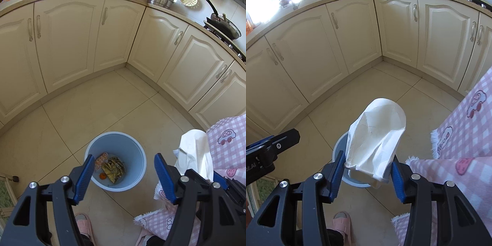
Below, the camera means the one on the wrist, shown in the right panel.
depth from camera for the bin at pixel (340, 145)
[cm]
48.7 centimeters
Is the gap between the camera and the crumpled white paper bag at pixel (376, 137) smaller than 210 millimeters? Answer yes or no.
yes
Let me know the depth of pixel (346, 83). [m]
1.045 meters
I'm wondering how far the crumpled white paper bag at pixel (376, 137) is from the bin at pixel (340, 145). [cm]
39.8 centimeters
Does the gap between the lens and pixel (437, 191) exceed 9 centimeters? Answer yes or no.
no
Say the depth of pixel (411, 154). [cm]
65.4 centimeters
